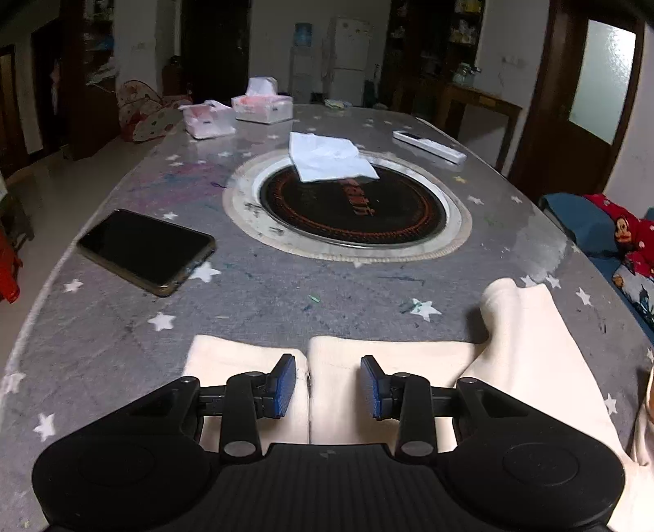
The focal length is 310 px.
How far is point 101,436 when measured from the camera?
0.167 ft

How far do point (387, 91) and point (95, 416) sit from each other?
4.760 m

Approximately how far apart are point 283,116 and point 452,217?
1.537ft

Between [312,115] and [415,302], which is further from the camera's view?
[312,115]

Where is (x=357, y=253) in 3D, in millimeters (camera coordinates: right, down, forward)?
(26, -31, 280)

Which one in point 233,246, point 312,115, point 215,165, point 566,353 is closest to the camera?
point 566,353

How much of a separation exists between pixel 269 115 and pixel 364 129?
0.215m

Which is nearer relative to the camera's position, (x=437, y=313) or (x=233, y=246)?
(x=437, y=313)

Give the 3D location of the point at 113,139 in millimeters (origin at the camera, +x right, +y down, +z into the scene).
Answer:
(-2666, -1821, 2699)

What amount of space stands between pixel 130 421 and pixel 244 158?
17.68 inches

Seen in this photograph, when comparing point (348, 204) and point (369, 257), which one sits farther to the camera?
point (348, 204)

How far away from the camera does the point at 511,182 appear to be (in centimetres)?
207.3

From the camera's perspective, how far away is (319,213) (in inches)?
12.98

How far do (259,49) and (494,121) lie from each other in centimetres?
348.7

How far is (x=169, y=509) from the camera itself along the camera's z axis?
0.121ft

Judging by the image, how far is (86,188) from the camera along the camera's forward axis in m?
1.798

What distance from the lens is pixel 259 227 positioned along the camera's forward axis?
295 millimetres

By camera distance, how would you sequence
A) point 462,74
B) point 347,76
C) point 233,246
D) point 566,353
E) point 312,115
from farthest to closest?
point 347,76 → point 462,74 → point 312,115 → point 233,246 → point 566,353

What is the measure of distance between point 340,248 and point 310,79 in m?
4.701

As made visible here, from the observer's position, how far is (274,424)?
14.8cm

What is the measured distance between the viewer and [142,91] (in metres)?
2.634

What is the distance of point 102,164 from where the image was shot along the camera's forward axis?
2.153 m

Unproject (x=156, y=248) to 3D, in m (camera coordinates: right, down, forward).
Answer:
(-0.158, -0.036, 0.245)
